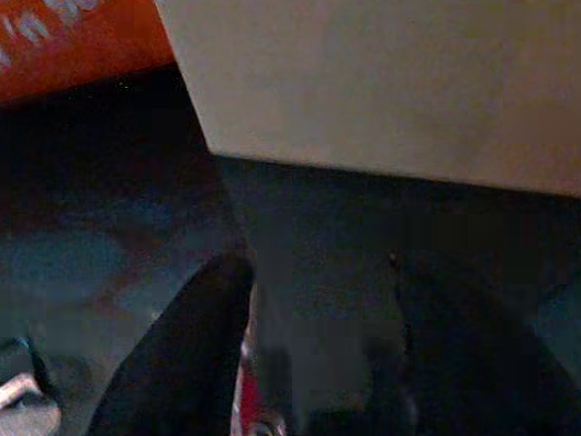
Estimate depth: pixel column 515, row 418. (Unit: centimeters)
About 6.1 centimeters.
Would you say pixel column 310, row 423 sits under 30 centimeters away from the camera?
Yes
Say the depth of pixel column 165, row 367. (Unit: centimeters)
Close to 6.8 centimeters.
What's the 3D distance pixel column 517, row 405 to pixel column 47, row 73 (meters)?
It's about 0.190 meters.
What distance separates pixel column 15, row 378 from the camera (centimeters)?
The depth is 15.1 centimeters.
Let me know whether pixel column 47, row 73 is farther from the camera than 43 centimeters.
No
